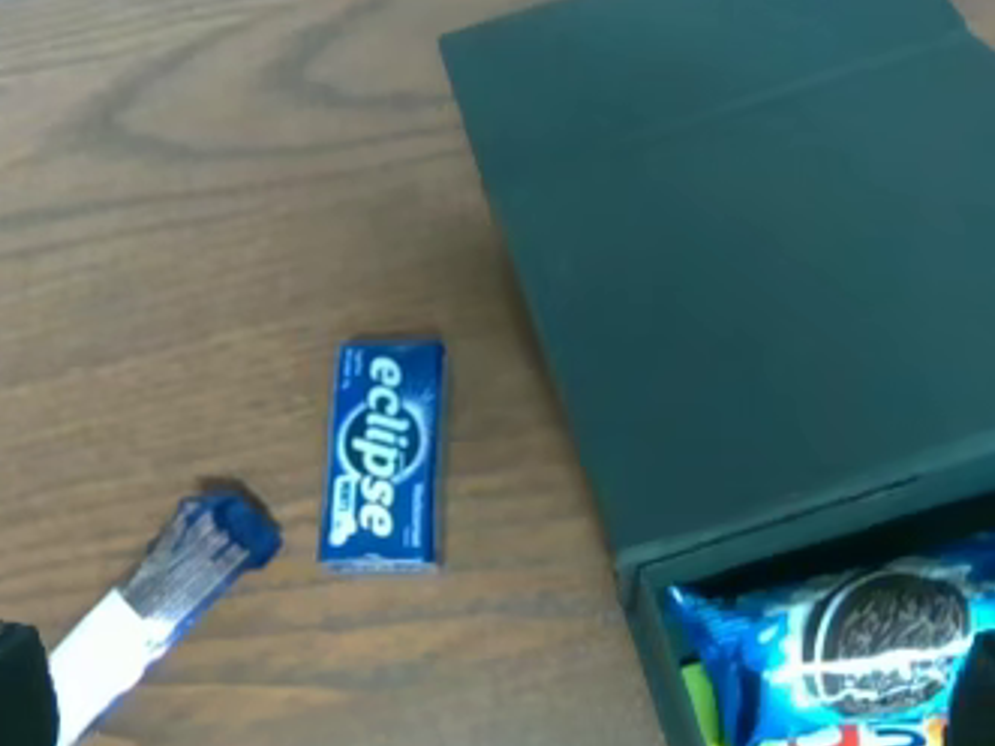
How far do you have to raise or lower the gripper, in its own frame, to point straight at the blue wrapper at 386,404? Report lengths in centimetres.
Down: 9.6 cm.
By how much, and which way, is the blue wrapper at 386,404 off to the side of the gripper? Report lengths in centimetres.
Left: 3.6 cm.
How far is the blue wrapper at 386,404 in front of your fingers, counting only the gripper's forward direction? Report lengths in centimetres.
21.9 cm.
